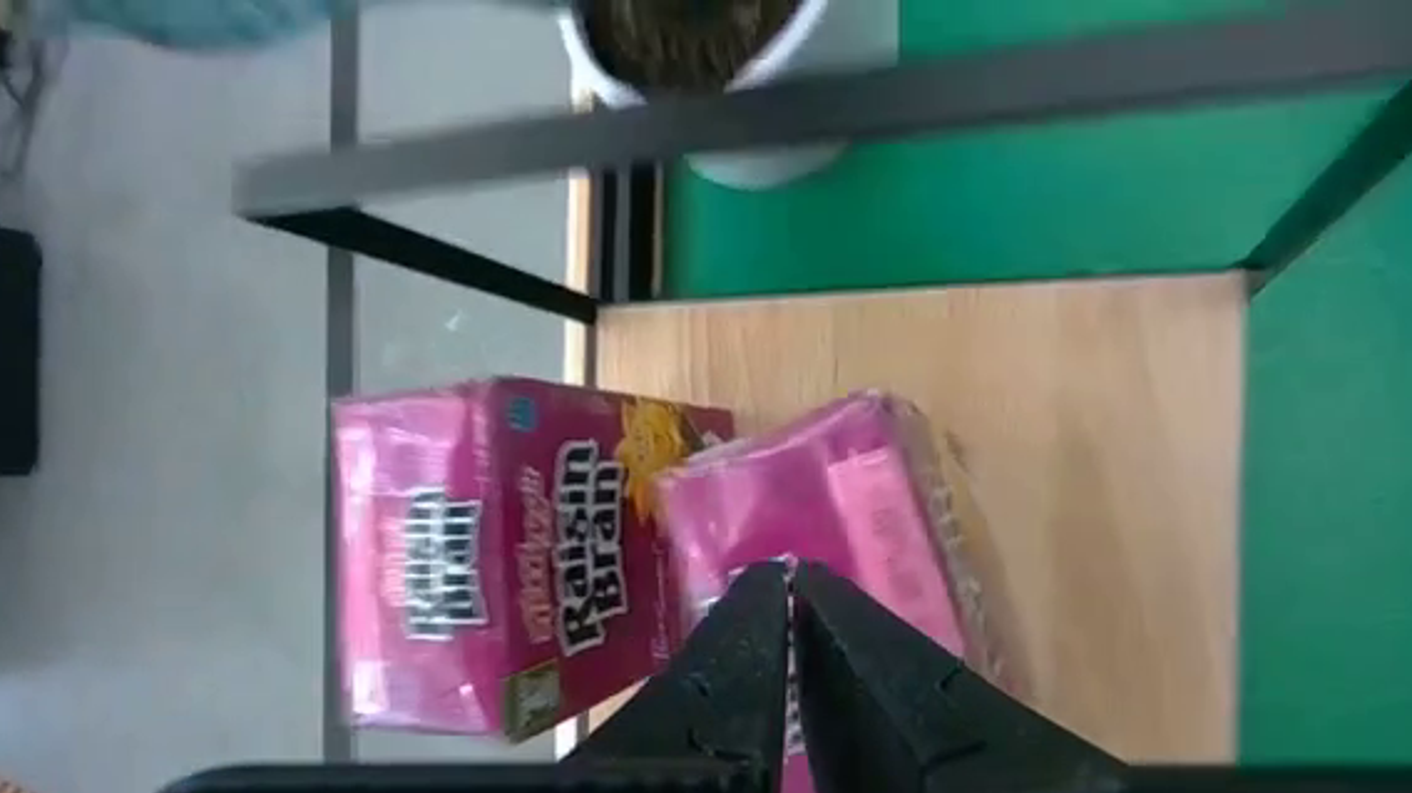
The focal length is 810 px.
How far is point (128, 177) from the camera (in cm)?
177.5
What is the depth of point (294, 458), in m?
1.562
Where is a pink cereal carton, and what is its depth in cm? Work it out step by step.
Pixel: (505, 582)
Opposite edges: (531, 381), (531, 734)
Span in pixels = 734 − 381 = 353 px
Actual span ≈ 7.1 cm
Depth = focal length × actual span ÷ span in pixels = 810 × 7.1 ÷ 353 = 16.3 cm
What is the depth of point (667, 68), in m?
0.249
